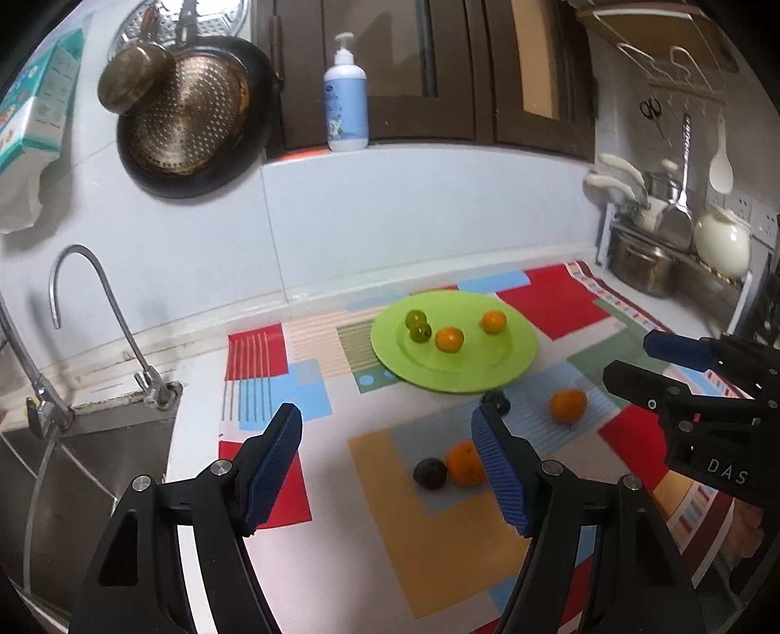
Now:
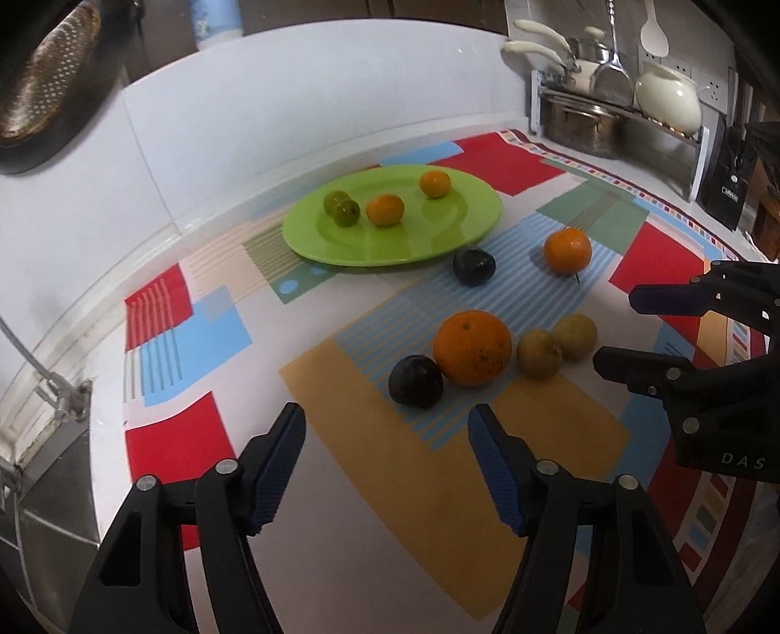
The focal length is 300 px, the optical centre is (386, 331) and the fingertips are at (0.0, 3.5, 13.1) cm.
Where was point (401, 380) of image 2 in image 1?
[422, 470]
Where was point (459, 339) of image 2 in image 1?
[462, 457]
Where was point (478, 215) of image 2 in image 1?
[517, 359]
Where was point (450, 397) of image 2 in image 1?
[449, 488]
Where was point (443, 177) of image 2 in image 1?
[500, 317]
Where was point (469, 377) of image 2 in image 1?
[463, 480]
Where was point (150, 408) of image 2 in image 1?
[243, 432]
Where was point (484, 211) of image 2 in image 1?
[522, 356]
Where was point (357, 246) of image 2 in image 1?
[421, 363]
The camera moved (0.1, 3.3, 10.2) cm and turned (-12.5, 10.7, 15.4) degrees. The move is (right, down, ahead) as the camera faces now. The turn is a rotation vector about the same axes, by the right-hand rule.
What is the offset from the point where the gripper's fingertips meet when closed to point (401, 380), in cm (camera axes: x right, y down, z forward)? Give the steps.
Match in image 1: (422, 470)
Lens distortion: too large to triangulate
Estimated depth: about 14.6 cm
Right of the camera = (x - centre x) * depth / focal length = (401 - 386) * 14.6 / 300 = 0.7 cm
Down from the camera = (y - centre y) * depth / focal length = (380 - 331) * 14.6 / 300 = 2.4 cm
From the fingertips = (right, down, depth) - fingertips = (0.7, 2.4, 14.6) - (0.0, 3.5, 13.1) = (0.7, -1.1, 1.5) cm
Between the fingers? no
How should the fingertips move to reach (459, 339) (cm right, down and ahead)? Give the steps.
Match in image 1: (462, 457)
Lens distortion: too large to triangulate
Estimated depth: about 14.3 cm
Right of the camera = (x - centre x) * depth / focal length = (459 - 386) * 14.3 / 300 = 3.5 cm
Down from the camera = (y - centre y) * depth / focal length = (339 - 331) * 14.3 / 300 = 0.4 cm
From the fingertips = (right, down, depth) - fingertips = (3.5, 0.4, 14.3) - (0.0, 3.5, 13.1) = (3.5, -3.1, 1.2) cm
Between the fingers? no
